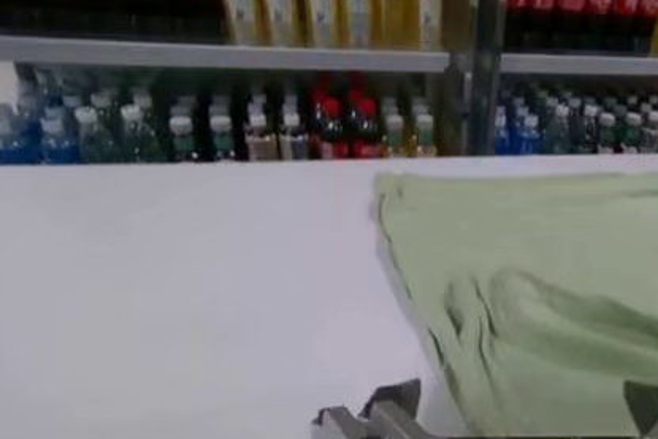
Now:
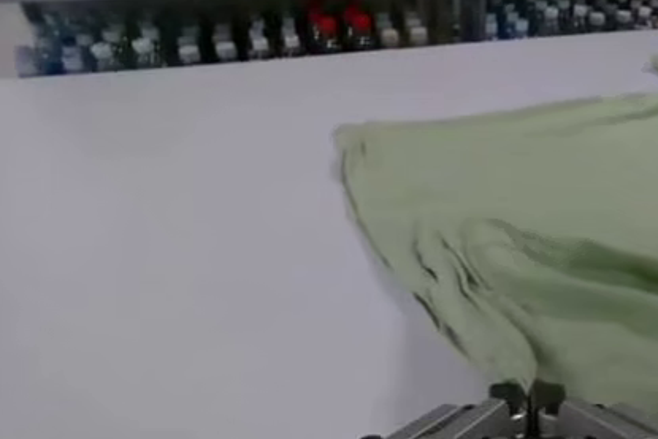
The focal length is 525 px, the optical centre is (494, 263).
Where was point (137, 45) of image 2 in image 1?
[125, 112]
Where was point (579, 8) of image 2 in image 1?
[589, 108]
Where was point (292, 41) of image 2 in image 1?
[292, 120]
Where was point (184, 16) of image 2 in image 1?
[181, 84]
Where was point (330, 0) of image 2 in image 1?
[336, 82]
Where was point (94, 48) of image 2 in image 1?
[78, 112]
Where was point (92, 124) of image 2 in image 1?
[2, 233]
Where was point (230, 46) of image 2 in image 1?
[226, 120]
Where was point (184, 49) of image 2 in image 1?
[176, 120]
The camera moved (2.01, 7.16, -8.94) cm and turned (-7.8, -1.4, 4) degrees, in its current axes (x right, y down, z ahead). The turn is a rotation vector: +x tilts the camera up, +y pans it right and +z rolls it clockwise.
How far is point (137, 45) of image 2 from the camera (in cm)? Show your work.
Match in image 1: (125, 112)
Lens distortion: small
Corrected for the turn = (125, 112) rotated by (7.8, 1.4, -4) degrees = (115, 62)
Disparity in x = 115 − 137 = -22 px
Pixels from centre = 115 − 494 = -379 px
Depth = (focal length × move right − pixels from centre × move ahead) / disparity = (525 × 2.01 − (-379) × (-8.94)) / (-22) = (1055.25 − 3388.26) / (-22) = -2333.01 / (-22) = 106.0 cm
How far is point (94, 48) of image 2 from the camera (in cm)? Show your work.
Match in image 1: (78, 112)
Lens distortion: small
Corrected for the turn = (78, 112) rotated by (7.8, 1.4, -4) degrees = (68, 65)
Disparity in x = 68 − 94 = -26 px
Pixels from centre = 68 − 494 = -426 px
Depth = (focal length × move right − pixels from centre × move ahead) / disparity = (525 × 2.01 − (-426) × (-8.94)) / (-26) = (1055.25 − 3808.44) / (-26) = -2753.19 / (-26) = 105.9 cm
